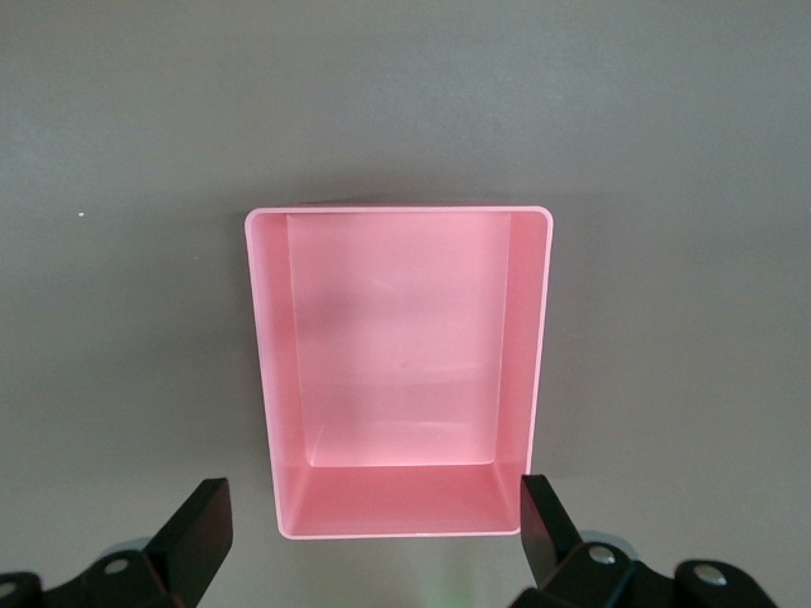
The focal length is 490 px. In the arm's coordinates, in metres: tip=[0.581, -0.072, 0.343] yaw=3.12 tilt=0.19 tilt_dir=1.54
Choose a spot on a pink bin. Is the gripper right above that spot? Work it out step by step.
Pink bin: at (401, 313)
Spot straight below the gripper: (394, 261)
Offset right in the image: about 0.006 m
Offset up in the image: about -0.055 m
Image right, in the arm's axes = (cos(yaw), sin(yaw)) = (cos(3.12), sin(3.12)) = (-1.000, 0.022)
Image up, in the arm's axes = (-sin(yaw), cos(yaw)) = (-0.022, -1.000)
Move = offset right * image right + offset up * image up = 0.006 * (-1.000, 0.022) + (-0.055) * (-0.022, -1.000) = (-0.005, 0.055) m
New position = tip + move = (0.581, -0.072) + (-0.005, 0.055) = (0.576, -0.017) m
Distance to move = sqrt((-0.005)^2 + 0.055^2) = 0.055 m
Lined up (within 0.02 m)? 0.055 >= 0.02, so no
